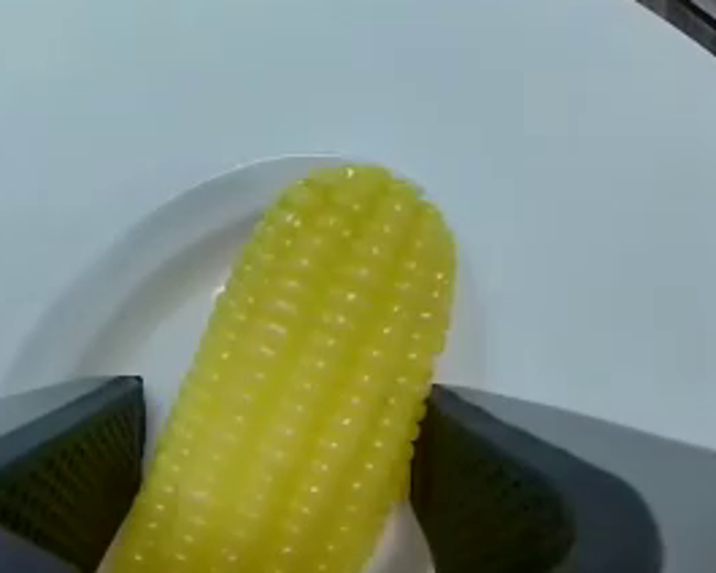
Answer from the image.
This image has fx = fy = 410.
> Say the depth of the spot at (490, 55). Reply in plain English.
The camera is 19.2 cm from the spot at (490, 55).
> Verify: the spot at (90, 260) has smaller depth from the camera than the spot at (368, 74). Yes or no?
yes
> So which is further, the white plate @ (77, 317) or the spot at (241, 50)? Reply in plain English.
I think the spot at (241, 50).
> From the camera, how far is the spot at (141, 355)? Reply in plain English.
12.6 cm or so.
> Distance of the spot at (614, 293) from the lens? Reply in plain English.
Around 16.9 cm.
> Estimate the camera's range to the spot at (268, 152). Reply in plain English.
Depth: 15.5 cm.
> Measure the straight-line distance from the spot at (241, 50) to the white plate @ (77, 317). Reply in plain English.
They're about 14.0 cm apart.
